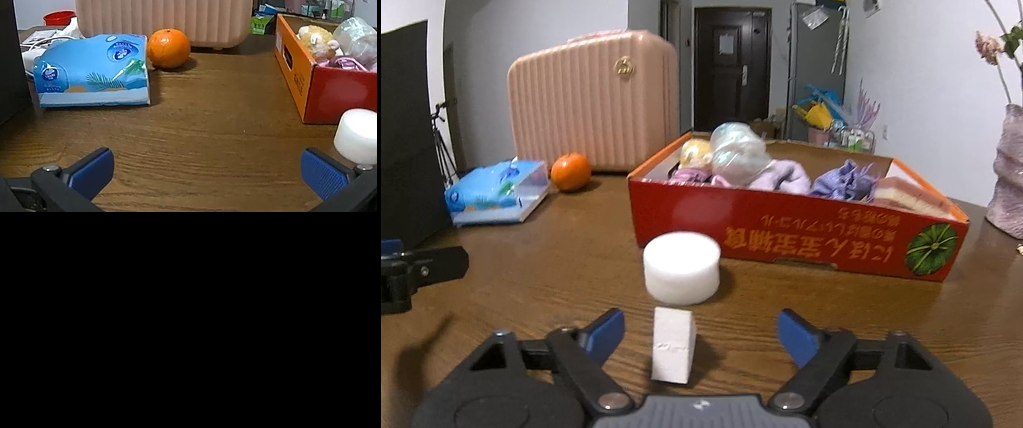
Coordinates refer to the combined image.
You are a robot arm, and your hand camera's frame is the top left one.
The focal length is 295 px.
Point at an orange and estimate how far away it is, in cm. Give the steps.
Pixel: (168, 47)
Endpoints: (169, 28), (169, 68)
Size in the image = 68 - 28 = 40 px
Physical size ≈ 5.8 cm
Distance from the camera = focal length × physical size / size in the image = 295 × 5.8 / 40 = 42.8 cm
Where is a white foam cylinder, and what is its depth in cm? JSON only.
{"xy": [363, 136], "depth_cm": 23.9}
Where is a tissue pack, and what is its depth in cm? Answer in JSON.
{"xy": [94, 70], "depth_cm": 30.1}
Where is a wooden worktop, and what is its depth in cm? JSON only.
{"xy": [210, 113], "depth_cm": 32.5}
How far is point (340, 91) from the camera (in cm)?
28.6
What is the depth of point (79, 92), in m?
0.301
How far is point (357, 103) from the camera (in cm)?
29.2
